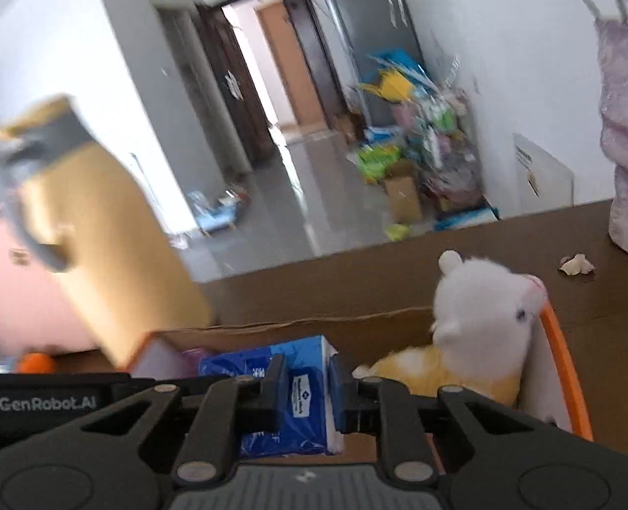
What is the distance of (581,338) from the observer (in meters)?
0.243

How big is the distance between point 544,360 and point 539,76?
38.84 inches

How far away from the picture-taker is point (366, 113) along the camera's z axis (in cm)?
275.0

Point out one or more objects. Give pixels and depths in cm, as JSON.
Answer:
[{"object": "tissue pack", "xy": [309, 407], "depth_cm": 12.6}, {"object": "tall yellow bottle", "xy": [98, 236], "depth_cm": 30.1}, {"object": "crumpled scrap", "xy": [576, 264], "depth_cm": 30.2}]

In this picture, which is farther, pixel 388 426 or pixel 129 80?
pixel 129 80

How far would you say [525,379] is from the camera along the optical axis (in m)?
0.203

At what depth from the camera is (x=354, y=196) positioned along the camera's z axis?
8.578ft

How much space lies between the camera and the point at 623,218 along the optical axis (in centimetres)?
29.2

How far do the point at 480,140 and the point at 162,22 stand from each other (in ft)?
9.674

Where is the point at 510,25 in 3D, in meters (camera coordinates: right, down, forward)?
(0.605, -0.718, 0.859)

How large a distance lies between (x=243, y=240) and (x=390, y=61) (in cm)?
158.8

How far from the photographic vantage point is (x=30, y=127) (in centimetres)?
25.6

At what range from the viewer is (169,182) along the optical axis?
8.594ft

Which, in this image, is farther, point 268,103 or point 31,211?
point 268,103

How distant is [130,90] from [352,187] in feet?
5.971

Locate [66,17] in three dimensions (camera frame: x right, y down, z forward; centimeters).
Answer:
(-186.0, -184.9, 189.4)

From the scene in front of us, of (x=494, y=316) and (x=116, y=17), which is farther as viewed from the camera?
(x=116, y=17)

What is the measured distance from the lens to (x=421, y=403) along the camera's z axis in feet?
0.304
